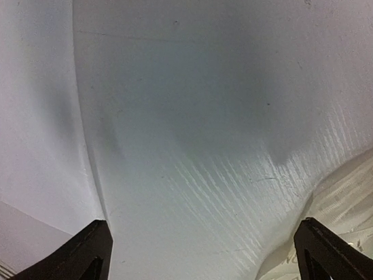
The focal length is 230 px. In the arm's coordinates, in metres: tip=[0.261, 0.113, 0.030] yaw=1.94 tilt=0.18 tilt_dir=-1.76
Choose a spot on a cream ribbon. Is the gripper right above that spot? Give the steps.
Cream ribbon: pixel (371, 188)
Spot straight below the gripper: (216, 185)
Error right in the picture ≈ 0.096 m
Error up in the picture ≈ 0.001 m
Picture right, in the arm's axes = (cos(yaw), sin(yaw)) = (cos(1.94), sin(1.94)) = (-0.361, 0.933)
Picture up, in the arm's axes = (-sin(yaw), cos(yaw)) = (-0.933, -0.361)
Move = error right · picture right + error up · picture up = 0.096 · (-0.361, 0.933) + 0.001 · (-0.933, -0.361) = (-0.036, 0.089) m
New position = tip + move = (0.261, 0.113) + (-0.036, 0.089) = (0.225, 0.202) m
Length of the move = √((-0.036)² + 0.089²) = 0.096 m
Lined up (within 0.02 m)? 0.096 ≥ 0.02, so no
